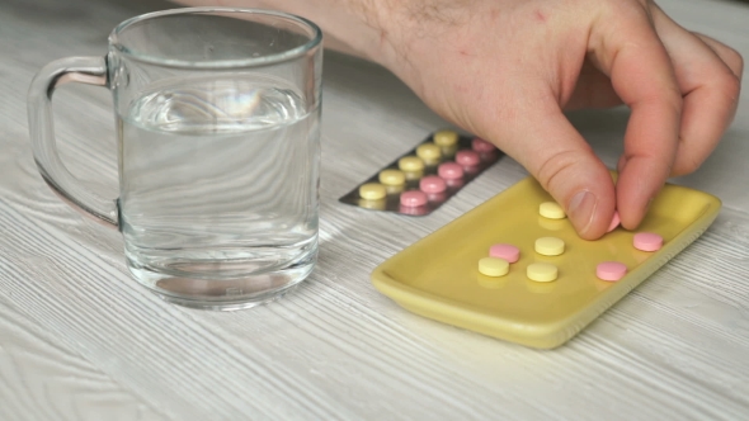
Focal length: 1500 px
<question>Find the distance between the yellow ceramic tray and the camera. Give it in inches. Roughly is fine.</question>
<answer>21 in</answer>
<question>The glass mug is how far from the camera (inches)? Roughly is fine.</question>
<answer>20 in</answer>
<question>How much farther away does the point at column 691, row 112 sit than the point at column 203, row 307 (inches)? Roughly is fine.</question>
<answer>3 in</answer>
<question>I want to know how far the mug handle is from the camera. Give it in inches. Roughly is fine.</question>
<answer>21 in</answer>
<question>What's the z-distance of the point at column 241, row 225 from the camera (inches)? Roughly is fine.</question>
<answer>20 in</answer>
